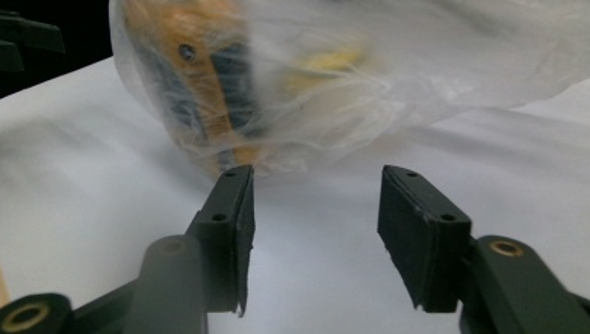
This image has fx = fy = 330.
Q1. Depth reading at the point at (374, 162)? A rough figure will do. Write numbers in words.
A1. ten inches

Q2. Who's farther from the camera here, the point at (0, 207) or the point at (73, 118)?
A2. the point at (73, 118)

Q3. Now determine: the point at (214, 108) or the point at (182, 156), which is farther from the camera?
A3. the point at (182, 156)

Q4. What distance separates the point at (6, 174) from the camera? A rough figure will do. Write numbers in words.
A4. thirteen inches

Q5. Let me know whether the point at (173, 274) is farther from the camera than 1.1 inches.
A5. yes

